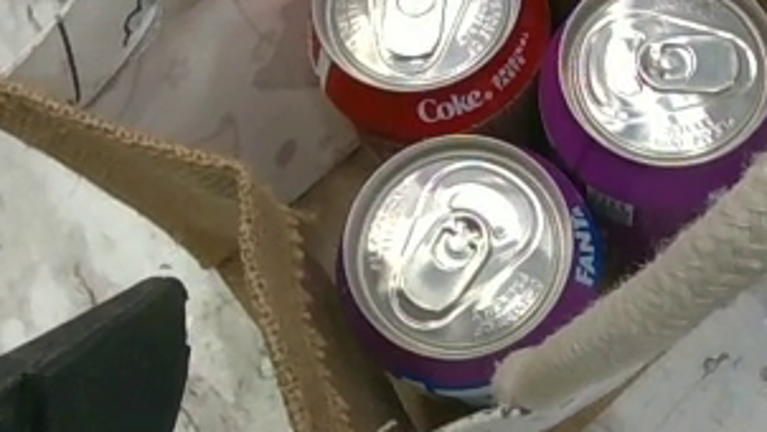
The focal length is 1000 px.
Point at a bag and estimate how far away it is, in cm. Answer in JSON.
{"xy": [161, 85], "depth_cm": 25.7}
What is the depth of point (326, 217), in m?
0.355
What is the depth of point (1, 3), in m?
0.399
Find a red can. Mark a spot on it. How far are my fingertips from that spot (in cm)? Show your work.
Where the fingertips would meet: at (484, 295), depth ≈ 14.9 cm
Red can: at (433, 29), depth ≈ 25.1 cm
Forward = object depth - fingertip depth = 25.1 - 14.9 = 10.2 cm
Right of the fingertips ≈ -1.8 cm
Down from the fingertips ≈ -5.4 cm
Total distance = √(forward² + right² + down²) = √(10.2² + (-1.8)² + (-5.4)²) = 11.7 cm
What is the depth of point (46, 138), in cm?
22.5
